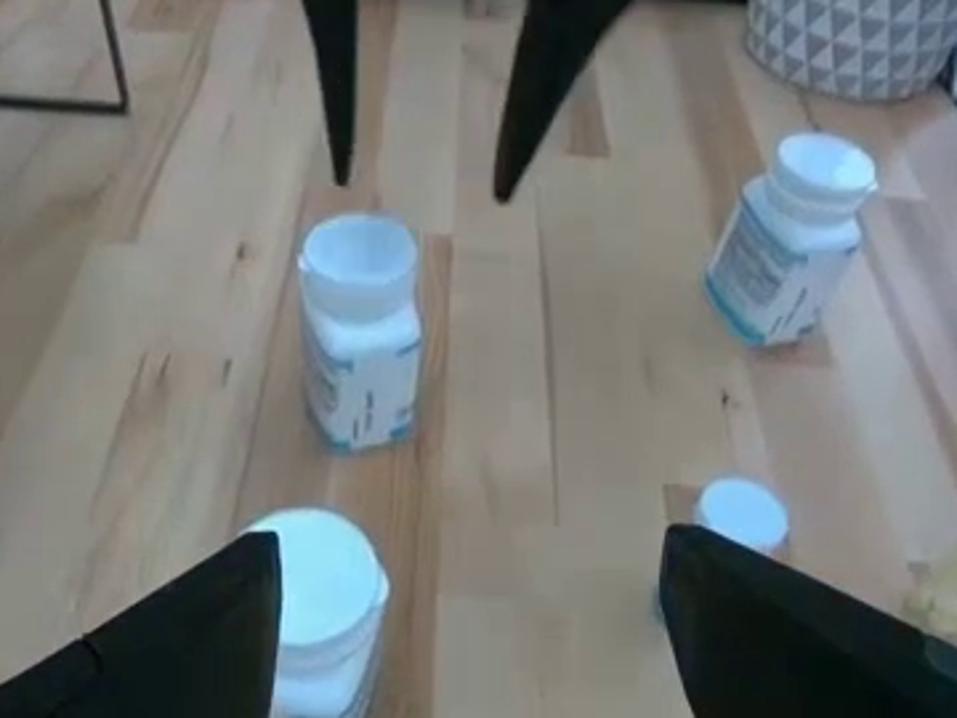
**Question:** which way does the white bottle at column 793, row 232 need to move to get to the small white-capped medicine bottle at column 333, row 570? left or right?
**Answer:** left

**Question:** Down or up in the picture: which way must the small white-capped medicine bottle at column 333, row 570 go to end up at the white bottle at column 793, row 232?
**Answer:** up

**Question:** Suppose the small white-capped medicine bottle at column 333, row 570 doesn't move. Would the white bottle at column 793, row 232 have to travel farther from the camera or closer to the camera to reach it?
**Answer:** closer

